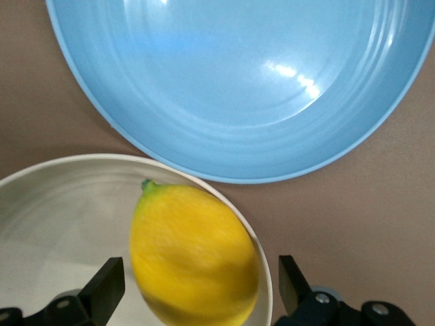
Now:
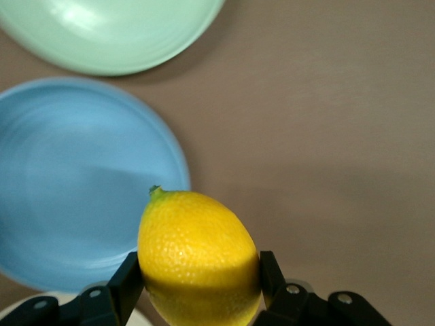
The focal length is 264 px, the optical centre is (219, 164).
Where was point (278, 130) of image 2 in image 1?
out of view
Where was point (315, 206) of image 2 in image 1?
out of view
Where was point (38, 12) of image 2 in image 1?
out of view
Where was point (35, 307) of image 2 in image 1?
on the gripper
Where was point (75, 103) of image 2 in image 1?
out of view
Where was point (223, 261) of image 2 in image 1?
moved
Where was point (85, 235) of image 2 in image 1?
[187, 101]
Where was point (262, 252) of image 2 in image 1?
on the gripper
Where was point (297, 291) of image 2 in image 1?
on the gripper
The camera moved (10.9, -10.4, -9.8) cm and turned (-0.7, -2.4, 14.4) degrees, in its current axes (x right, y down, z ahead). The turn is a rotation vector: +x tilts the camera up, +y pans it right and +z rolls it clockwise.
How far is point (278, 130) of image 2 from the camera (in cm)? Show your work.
In image 1: out of view, so can't triangulate
Estimated depth: about 26.0 cm
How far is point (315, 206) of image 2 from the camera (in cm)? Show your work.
In image 1: out of view, so can't triangulate
Estimated depth: about 27.9 cm
